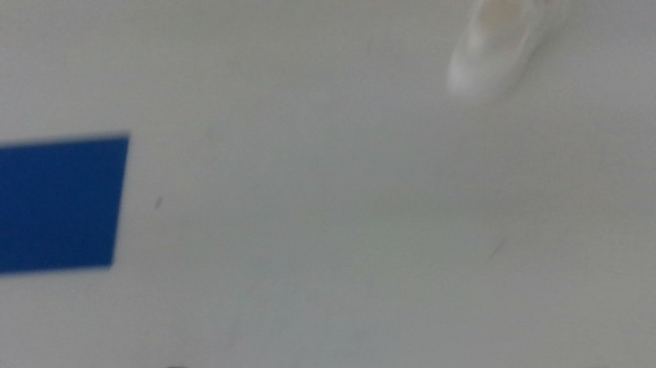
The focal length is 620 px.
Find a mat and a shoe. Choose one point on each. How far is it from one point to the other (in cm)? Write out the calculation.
Mat: pixel (18, 205), depth ≈ 40.7 cm
Shoe: pixel (503, 43), depth ≈ 42.6 cm
Gap in the image plane ≈ 34.2 cm
Depth gap = 42.6 - 40.7 = 1.9 cm
Total distance = √(gap in the image plane² + depth gap²) = √(34.2² + 1.9²) = 34.3 cm
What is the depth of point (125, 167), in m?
0.415
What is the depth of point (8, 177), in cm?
41.9
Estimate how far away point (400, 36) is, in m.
0.450
